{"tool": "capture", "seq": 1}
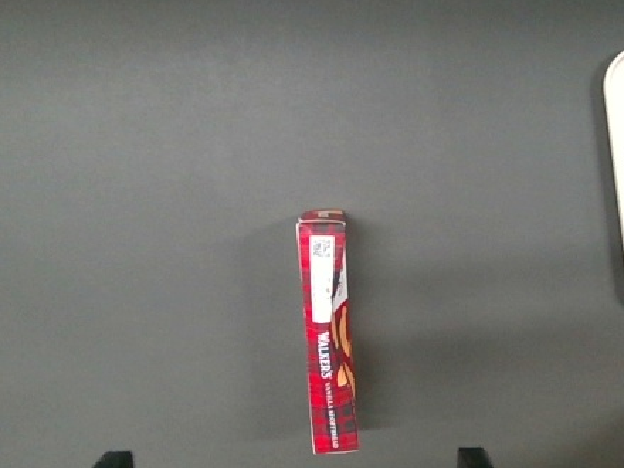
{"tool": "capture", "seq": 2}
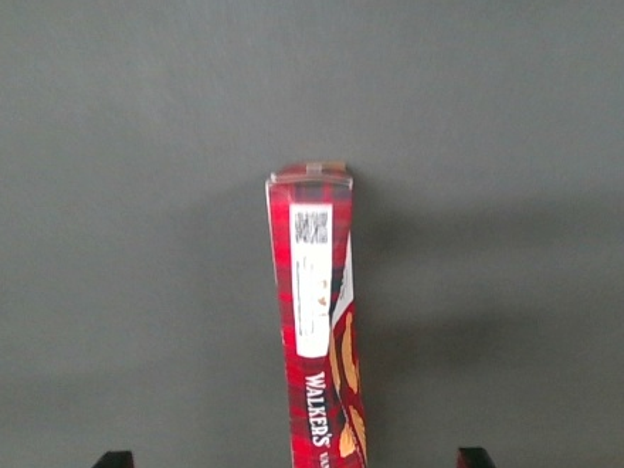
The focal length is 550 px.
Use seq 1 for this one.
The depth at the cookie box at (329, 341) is 46 centimetres.
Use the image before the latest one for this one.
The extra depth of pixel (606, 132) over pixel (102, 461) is 40 centimetres.
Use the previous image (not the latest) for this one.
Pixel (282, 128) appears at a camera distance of 55 centimetres.
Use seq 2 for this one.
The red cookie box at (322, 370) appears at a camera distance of 26 centimetres.
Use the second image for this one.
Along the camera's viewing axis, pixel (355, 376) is 32 centimetres out.
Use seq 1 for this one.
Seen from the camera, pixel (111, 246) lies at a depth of 57 centimetres.
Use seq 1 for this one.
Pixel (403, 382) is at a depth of 58 centimetres.
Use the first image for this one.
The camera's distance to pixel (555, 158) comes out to 54 centimetres.
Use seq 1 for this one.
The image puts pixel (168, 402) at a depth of 59 centimetres.
